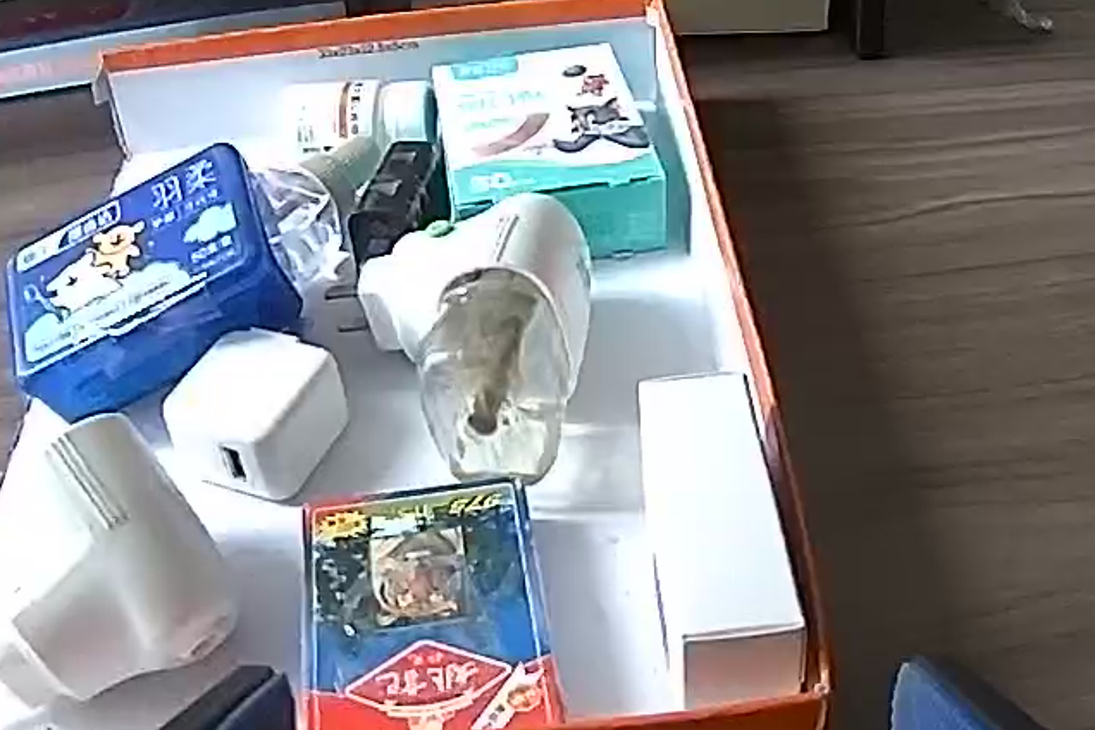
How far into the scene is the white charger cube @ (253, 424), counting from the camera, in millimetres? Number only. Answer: 344
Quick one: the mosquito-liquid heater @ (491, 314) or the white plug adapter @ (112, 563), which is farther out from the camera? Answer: mosquito-liquid heater
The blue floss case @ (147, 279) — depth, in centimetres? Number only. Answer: 37
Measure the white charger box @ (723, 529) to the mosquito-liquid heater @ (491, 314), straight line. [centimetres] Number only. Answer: 11
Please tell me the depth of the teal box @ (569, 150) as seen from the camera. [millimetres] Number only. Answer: 430
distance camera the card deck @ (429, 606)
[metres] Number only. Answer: 0.30
